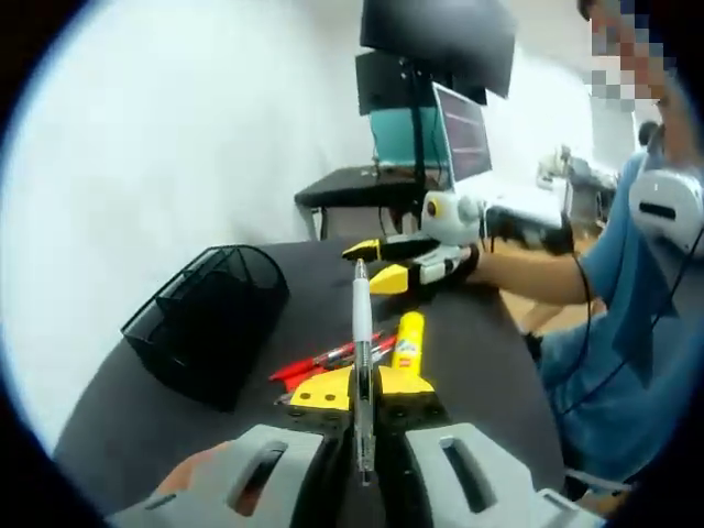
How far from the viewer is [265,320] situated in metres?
0.32

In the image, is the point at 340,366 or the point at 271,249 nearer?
the point at 340,366

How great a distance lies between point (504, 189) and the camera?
472mm

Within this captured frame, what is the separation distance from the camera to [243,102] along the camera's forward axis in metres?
0.64

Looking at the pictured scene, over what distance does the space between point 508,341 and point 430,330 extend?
0.10 m

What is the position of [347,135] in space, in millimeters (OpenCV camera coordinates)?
(-95, -1212, 1967)

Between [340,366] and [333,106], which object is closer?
[340,366]

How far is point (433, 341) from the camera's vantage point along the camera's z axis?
0.26 m

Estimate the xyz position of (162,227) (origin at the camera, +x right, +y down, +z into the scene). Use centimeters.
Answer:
(-47.1, -8.9, 41.0)

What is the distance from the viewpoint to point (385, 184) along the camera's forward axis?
1083 millimetres

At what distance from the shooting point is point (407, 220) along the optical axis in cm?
118.3

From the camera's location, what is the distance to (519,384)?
0.574 feet

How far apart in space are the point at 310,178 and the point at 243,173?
645 millimetres

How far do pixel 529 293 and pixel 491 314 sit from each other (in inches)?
3.13

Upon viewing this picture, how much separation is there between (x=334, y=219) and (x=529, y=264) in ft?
3.44

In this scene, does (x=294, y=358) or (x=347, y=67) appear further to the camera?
(x=347, y=67)

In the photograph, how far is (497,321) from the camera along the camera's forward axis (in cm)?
26.0

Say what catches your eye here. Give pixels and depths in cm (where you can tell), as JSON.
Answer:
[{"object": "blue shirt", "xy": [627, 308]}, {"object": "yellow glue stick", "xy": [408, 339], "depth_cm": 23.1}, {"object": "clear pen", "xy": [361, 320]}, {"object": "laptop", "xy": [465, 134], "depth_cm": 46.1}, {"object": "black mesh holder", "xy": [209, 320]}, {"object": "black table", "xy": [484, 351], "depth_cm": 22.5}]
